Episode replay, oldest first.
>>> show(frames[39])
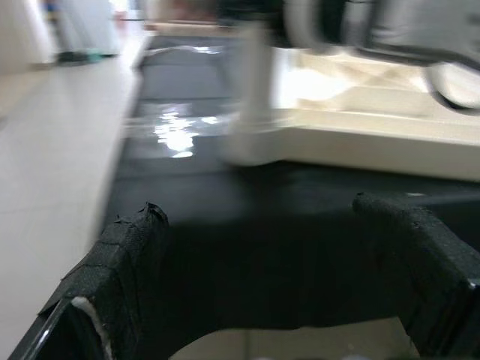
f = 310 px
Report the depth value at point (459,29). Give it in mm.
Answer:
146
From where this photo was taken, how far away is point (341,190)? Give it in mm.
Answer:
254
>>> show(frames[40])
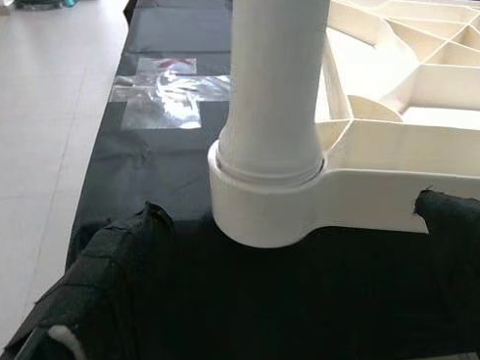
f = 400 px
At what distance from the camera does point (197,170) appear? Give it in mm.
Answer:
249
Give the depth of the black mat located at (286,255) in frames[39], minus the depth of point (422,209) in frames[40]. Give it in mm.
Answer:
131
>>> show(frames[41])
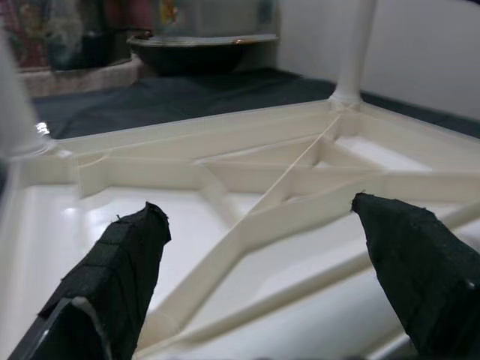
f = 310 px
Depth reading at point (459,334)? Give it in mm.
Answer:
62
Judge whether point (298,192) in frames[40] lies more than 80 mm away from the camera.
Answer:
Yep
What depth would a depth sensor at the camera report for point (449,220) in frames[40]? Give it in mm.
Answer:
85
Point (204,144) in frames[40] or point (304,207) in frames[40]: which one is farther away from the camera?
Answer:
point (204,144) in frames[40]
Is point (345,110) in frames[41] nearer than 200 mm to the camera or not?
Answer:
Nope
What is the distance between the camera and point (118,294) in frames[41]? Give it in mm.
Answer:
66
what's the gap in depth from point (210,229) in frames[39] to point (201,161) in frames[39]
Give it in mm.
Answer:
68
